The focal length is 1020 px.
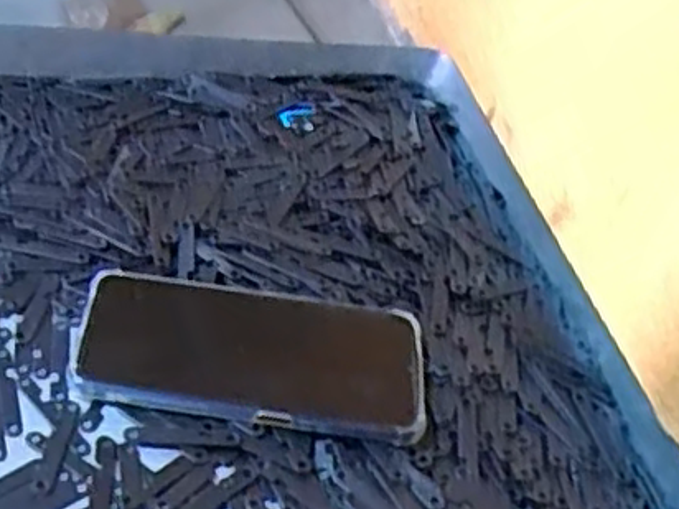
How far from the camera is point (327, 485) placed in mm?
460

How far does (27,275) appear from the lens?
509 millimetres

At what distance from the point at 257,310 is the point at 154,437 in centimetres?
9.3

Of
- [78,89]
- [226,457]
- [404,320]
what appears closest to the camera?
[226,457]

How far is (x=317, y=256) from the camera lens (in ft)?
1.848

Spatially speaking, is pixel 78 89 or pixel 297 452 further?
pixel 78 89

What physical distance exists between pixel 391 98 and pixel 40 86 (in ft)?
0.762

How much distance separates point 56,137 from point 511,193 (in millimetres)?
277

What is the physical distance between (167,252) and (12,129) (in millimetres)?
135

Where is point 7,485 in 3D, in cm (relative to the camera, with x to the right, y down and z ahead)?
(-13.9, 9.8, 41.7)

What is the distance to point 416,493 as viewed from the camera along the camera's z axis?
0.466 meters

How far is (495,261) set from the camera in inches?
23.05

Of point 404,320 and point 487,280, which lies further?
point 487,280

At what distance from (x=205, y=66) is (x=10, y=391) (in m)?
0.289

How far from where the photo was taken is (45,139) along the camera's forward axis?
582 mm

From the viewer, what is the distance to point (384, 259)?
571 millimetres

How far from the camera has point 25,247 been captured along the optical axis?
1.718 ft

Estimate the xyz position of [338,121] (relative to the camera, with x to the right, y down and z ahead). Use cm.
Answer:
(-0.1, -8.5, 65.4)

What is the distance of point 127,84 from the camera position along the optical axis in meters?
0.647

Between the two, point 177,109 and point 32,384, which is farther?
point 177,109

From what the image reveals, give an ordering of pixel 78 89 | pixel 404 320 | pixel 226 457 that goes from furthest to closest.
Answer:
pixel 78 89
pixel 404 320
pixel 226 457

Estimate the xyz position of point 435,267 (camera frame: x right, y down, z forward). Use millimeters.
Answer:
(52, 7, 574)

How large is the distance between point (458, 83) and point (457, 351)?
0.241 m
